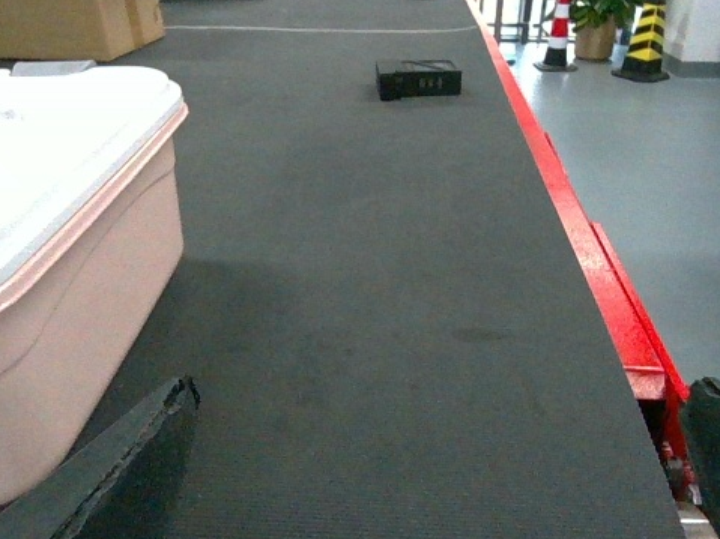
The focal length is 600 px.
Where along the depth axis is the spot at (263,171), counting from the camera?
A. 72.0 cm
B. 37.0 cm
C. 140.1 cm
A
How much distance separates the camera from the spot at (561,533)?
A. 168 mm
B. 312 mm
B
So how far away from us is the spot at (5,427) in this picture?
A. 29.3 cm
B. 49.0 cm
A
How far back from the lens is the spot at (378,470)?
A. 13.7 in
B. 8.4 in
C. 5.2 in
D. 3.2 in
A
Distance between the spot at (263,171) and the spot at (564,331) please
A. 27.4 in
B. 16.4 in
B
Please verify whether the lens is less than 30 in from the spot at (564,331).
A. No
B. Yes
B
